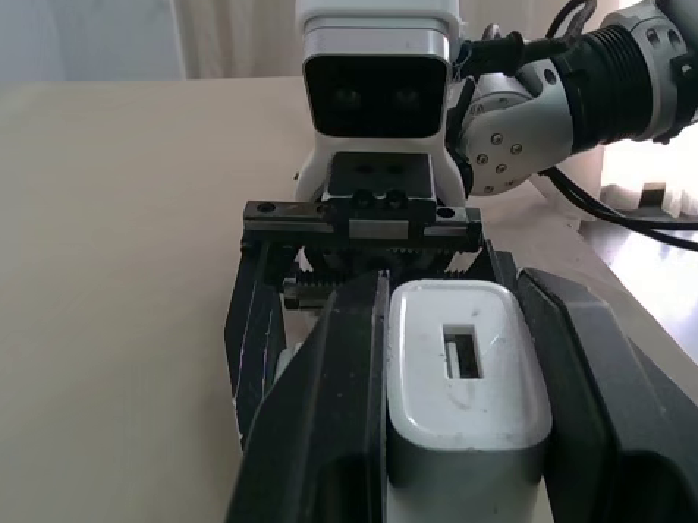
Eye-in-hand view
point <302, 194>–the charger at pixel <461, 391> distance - 0.15 m.
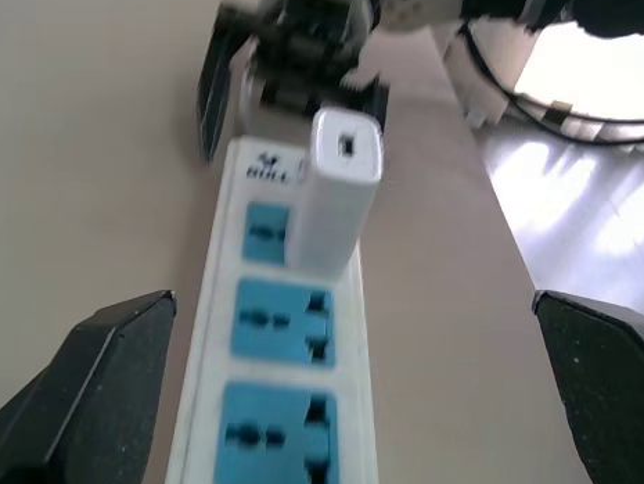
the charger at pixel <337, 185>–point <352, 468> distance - 0.08 m.
